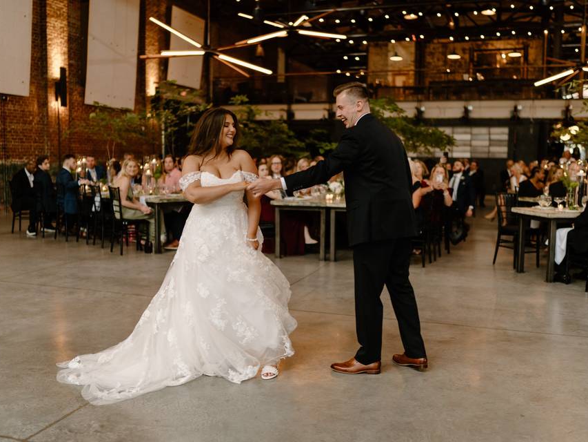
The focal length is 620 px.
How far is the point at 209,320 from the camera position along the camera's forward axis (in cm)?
358

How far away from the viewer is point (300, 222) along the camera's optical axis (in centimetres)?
856

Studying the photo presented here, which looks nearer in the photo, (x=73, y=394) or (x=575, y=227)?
(x=73, y=394)

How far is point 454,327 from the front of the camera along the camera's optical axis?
16.0ft

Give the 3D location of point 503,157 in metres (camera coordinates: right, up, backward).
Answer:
(7.47, 2.25, -22.08)

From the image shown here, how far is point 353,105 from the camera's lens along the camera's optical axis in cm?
355

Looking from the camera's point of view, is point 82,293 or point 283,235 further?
point 283,235

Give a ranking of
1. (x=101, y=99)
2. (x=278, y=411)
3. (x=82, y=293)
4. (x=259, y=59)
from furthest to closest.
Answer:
(x=259, y=59)
(x=101, y=99)
(x=82, y=293)
(x=278, y=411)

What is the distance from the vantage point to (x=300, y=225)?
8533 millimetres

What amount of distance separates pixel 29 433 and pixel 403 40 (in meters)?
23.0

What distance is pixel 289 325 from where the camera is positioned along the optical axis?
12.6 ft

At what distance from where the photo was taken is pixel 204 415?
3077 mm

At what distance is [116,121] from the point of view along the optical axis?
52.5 feet

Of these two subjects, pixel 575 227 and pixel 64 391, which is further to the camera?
pixel 575 227

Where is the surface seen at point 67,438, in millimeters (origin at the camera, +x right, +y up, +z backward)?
(-1036, -994, -2807)

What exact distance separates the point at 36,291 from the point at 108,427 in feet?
11.3

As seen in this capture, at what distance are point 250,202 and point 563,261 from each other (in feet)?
14.5

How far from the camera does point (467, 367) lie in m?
3.90

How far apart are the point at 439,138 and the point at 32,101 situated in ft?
32.9

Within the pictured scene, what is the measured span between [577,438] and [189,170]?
2.49 meters

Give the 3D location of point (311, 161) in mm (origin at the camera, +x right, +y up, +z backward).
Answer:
(324, 1124, -11629)

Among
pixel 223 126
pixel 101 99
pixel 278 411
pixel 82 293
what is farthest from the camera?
pixel 101 99

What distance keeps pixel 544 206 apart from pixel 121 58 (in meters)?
14.0
